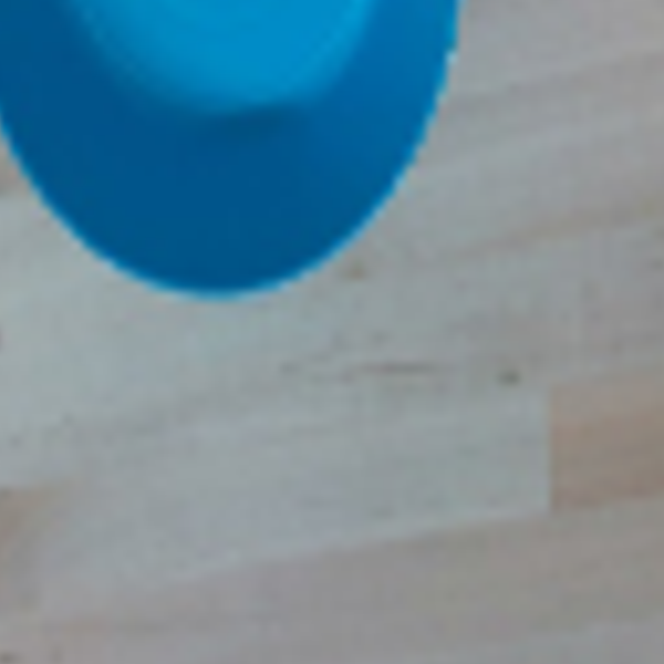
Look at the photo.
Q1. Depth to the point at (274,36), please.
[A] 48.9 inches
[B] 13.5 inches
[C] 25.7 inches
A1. B

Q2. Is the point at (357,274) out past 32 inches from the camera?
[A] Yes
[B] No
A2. B

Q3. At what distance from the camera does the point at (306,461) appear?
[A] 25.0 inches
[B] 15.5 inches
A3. B

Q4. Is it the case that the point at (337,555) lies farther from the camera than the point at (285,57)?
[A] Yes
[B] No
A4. A

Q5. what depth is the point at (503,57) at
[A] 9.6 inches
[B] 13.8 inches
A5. B

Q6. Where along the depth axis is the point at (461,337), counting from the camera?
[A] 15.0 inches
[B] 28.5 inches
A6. A

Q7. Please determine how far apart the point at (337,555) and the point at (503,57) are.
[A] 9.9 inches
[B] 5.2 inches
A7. B

